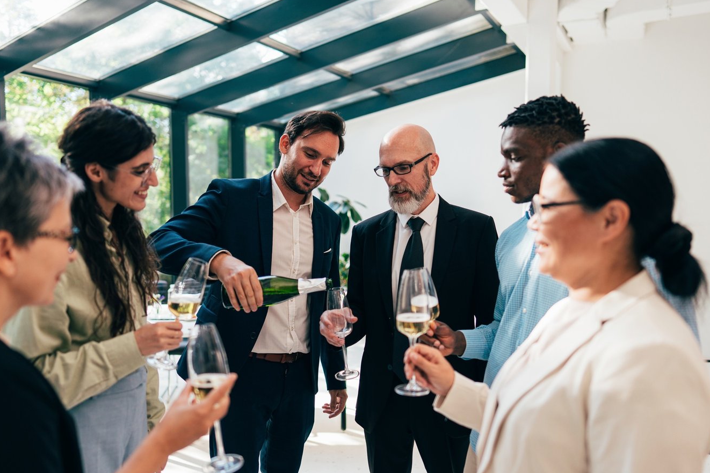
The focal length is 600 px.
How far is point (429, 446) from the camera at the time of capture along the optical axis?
228 cm

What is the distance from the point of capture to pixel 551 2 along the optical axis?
534 cm

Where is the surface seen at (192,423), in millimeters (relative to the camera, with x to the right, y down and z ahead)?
(-289, 333, 1038)

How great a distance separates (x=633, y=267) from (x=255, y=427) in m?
1.58

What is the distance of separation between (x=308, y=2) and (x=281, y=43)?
3.55 feet

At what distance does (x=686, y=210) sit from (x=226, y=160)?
530 centimetres

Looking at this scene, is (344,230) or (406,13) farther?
(344,230)

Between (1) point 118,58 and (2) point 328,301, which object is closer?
(2) point 328,301

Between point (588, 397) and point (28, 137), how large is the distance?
110cm

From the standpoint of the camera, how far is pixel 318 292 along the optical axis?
2.45m

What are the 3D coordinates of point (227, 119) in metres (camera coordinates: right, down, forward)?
(-1.62, -1.49, 7.59)

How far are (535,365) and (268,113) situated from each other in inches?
261

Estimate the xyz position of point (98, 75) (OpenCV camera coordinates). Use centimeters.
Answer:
(-229, -143, 528)

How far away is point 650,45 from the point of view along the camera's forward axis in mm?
6547

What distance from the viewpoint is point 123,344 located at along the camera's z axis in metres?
1.46

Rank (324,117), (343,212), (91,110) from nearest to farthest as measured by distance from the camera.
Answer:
(91,110), (324,117), (343,212)

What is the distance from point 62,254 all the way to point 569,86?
22.4ft

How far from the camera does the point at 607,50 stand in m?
6.74

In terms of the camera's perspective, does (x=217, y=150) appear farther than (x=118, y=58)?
Yes

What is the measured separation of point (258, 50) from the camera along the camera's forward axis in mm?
5755

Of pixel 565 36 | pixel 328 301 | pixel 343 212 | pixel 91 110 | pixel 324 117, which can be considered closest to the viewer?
pixel 91 110

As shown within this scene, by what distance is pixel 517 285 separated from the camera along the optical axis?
1953 millimetres

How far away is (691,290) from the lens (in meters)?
1.20
